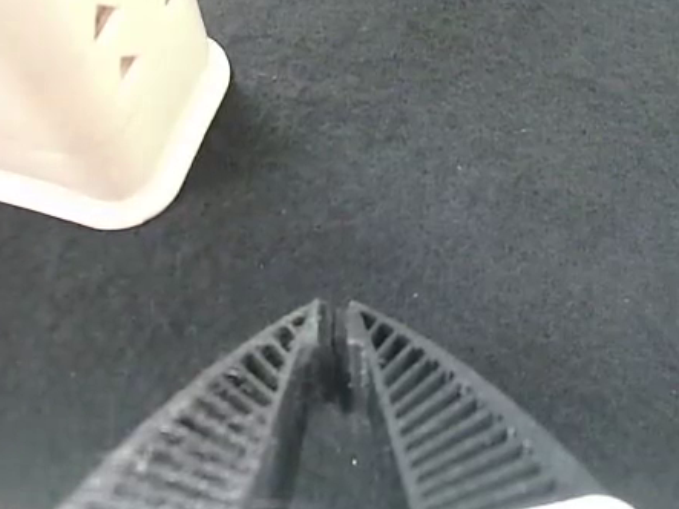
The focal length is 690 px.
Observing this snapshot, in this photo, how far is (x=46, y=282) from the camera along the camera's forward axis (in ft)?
0.60

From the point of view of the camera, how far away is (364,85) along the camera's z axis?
8.04 inches

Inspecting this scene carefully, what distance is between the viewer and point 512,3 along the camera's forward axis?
215 millimetres

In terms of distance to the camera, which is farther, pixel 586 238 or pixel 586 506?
pixel 586 238

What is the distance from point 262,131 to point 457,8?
0.246 ft

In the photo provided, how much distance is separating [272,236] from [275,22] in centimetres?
7.4

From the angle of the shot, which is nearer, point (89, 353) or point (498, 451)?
point (498, 451)

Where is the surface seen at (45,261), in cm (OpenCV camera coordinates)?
(-7.5, 0.2, 18.5)

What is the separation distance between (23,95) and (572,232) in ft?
0.44

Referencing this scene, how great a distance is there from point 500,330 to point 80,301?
10.5 centimetres

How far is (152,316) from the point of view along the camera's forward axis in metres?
0.18

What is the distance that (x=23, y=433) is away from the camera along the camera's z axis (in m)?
0.17

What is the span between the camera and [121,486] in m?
0.09

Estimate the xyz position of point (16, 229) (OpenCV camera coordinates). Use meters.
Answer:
(-0.085, -0.007, 0.189)

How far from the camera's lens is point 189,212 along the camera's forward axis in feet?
0.62

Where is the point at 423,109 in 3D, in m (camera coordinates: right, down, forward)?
(0.025, -0.042, 0.200)

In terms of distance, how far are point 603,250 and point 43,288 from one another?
144mm

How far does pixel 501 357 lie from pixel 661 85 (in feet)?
0.33

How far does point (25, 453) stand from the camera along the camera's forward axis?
0.546ft

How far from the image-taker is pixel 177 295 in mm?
180

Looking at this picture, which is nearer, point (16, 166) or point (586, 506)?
point (586, 506)
